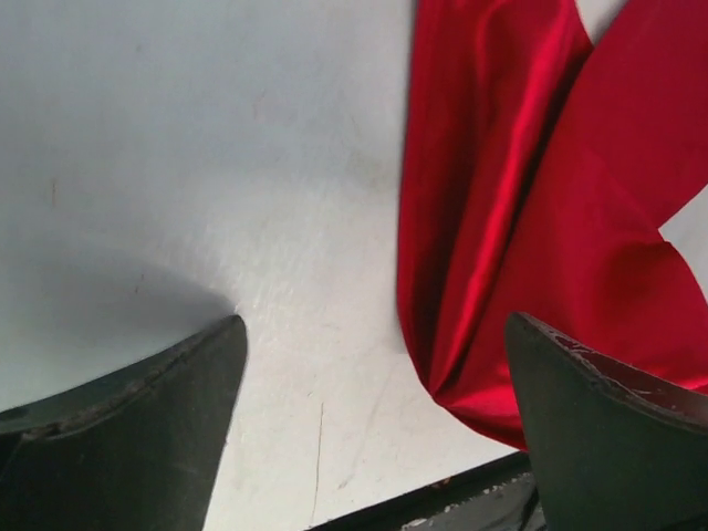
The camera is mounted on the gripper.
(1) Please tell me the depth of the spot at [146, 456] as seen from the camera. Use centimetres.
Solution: 9.1 centimetres.
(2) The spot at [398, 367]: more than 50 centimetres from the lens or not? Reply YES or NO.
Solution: NO.
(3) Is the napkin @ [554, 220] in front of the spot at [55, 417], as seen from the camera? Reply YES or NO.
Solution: NO.
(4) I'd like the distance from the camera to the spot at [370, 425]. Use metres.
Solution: 0.228 metres.
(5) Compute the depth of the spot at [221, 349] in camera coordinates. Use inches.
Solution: 5.3 inches.
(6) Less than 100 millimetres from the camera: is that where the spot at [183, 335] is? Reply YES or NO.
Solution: NO.
